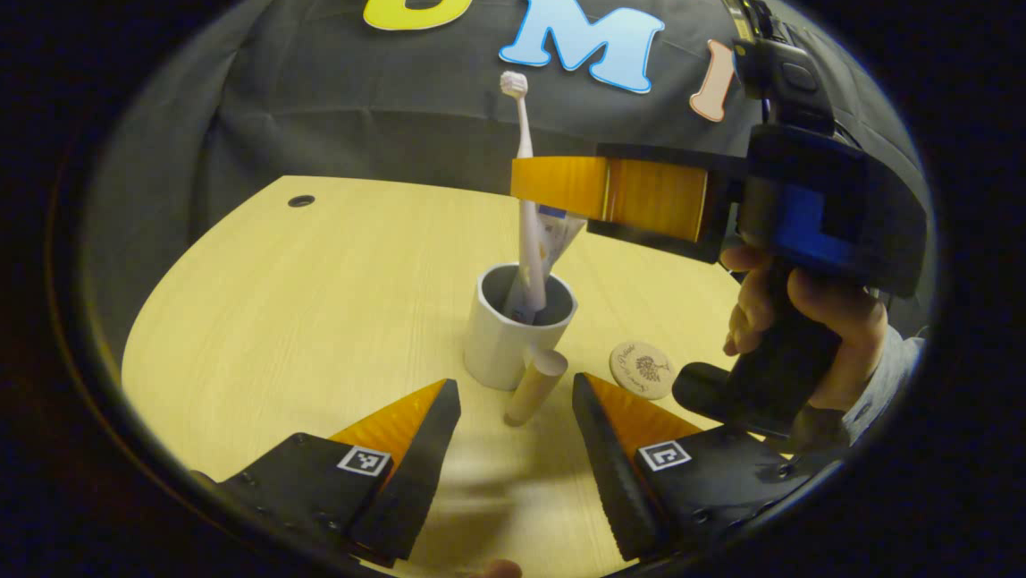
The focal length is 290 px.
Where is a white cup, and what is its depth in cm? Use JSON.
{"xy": [498, 337], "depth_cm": 21.4}
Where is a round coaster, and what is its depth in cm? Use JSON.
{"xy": [641, 366], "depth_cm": 32.0}
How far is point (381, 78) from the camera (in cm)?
52.6
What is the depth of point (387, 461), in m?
0.064
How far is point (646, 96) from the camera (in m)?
0.578
